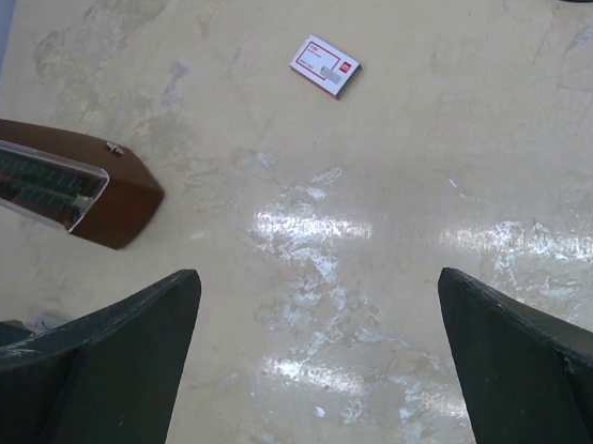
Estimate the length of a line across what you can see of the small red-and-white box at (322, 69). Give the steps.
Actual size ≈ 4.0 cm
Edges: (314, 82), (337, 49)
Size in the image = √((337 − 314)² + (82 − 49)²) = 40 px
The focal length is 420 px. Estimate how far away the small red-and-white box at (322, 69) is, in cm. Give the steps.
Depth = focal length × actual size / size in the image = 420 × 4.0 / 40 = 42.0 cm
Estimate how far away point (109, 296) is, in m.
0.49
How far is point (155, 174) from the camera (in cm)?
49.3
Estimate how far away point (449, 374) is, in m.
0.34
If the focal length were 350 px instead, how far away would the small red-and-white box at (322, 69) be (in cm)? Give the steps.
Depth = focal length × actual size / size in the image = 350 × 4.0 / 40 = 35.0 cm
